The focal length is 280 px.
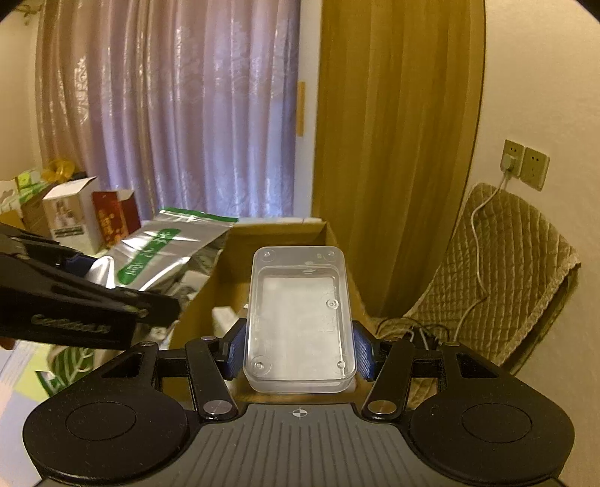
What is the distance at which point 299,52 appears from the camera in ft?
3.60

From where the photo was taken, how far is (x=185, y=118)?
1.33m

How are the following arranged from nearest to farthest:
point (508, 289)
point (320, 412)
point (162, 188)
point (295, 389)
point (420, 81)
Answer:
point (320, 412)
point (295, 389)
point (508, 289)
point (420, 81)
point (162, 188)

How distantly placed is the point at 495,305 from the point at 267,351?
66.9cm

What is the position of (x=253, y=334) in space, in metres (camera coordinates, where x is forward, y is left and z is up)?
(0.124, 0.021, -0.034)

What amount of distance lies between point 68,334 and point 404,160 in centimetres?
82.7

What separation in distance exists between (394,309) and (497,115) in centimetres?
80.1

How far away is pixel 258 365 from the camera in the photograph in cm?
11.3

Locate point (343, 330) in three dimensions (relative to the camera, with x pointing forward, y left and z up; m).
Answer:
(0.125, -0.020, -0.032)

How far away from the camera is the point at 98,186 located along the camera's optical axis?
0.62 meters

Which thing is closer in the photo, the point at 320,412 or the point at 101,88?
the point at 320,412

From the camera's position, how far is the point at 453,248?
76.3cm

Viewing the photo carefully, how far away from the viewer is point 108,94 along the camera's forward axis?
3.724 feet

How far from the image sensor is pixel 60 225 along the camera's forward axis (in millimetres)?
536

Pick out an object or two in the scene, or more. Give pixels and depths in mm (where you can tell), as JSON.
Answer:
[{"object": "pouch", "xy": [165, 247], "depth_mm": 181}, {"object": "cardboard box", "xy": [278, 232], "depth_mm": 494}, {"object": "clear plastic box", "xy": [300, 318]}, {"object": "white carton", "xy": [71, 212], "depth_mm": 530}]

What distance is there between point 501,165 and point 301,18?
1.11 metres

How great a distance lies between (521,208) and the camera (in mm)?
506

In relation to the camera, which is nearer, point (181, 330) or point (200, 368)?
point (200, 368)
